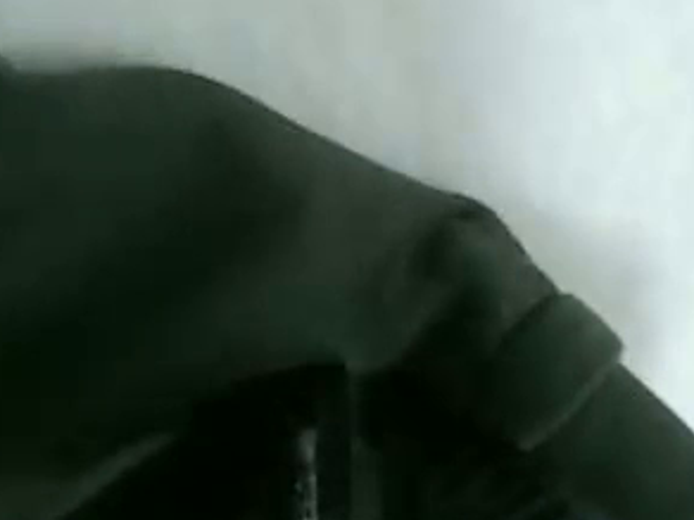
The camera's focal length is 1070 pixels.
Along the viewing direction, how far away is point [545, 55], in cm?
10.7 centimeters
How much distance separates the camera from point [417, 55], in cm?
10.8 centimeters
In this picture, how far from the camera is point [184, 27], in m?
0.108 meters
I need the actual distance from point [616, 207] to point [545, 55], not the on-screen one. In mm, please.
18 millimeters
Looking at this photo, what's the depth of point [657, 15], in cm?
10.6 centimeters
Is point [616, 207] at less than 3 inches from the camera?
no
